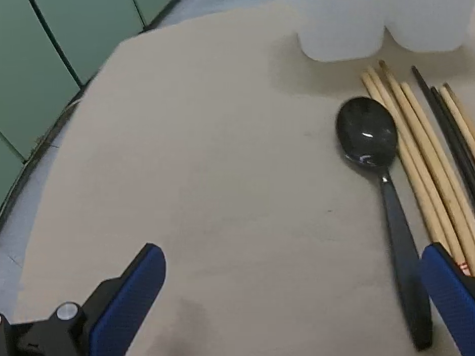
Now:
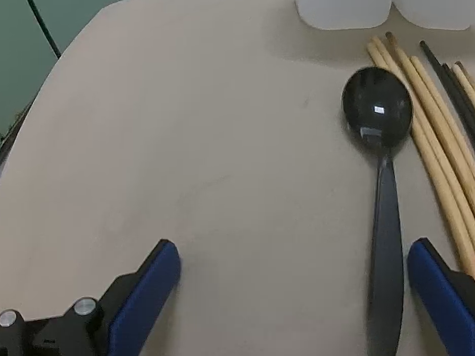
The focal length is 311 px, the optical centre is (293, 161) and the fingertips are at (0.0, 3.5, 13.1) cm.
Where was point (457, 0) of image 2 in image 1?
[445, 23]
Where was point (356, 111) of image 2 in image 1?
[348, 137]
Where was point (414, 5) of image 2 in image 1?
[405, 31]
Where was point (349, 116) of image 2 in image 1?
[342, 142]
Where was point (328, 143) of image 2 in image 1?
[327, 169]
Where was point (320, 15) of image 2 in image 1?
[320, 48]
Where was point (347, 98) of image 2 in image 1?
[339, 126]
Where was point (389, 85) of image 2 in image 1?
[375, 114]
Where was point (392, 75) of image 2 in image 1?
[379, 103]
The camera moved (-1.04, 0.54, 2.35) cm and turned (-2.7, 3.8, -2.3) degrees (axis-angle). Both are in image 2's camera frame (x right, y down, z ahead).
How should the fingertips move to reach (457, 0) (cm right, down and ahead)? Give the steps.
In image 1: (445, 23)
Lens distortion: too large to triangulate
Depth by eye: about 16.0 cm
Right of the camera: about 10.5 cm
Down from the camera: about -10.4 cm
From the fingertips = (right, down, depth) - fingertips = (10.5, -10.4, 16.0) - (0.0, 3.5, 13.1) = (10.5, -13.9, 2.9) cm
Between the fingers? no
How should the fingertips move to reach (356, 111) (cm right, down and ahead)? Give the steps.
In image 1: (348, 137)
Lens distortion: small
With the camera's turn undone = (348, 137) rotated by (2.7, -3.8, 2.3) degrees = (328, 124)
Parallax in x = 328 - 356 = -28 px
Pixels from centre = 328 - 293 = 35 px
Depth = (focal length * move right - pixels from centre * move ahead) / parallax = (311 * (-1.04) - 35 * 2.35) / (-28) = (-323.44 - 82.25) / (-28) = -405.69 / (-28) = 14.5 cm
Right of the camera = (x - centre x) * depth / focal length = (356 - 293) * 14.5 / 311 = 2.9 cm
Down from the camera = (y - centre y) * depth / focal length = (111 - 161) * 14.5 / 311 = -2.3 cm
From the fingertips = (right, down, depth) - fingertips = (2.9, -2.3, 14.5) - (0.0, 3.5, 13.1) = (2.9, -5.8, 1.4) cm
Between the fingers? no
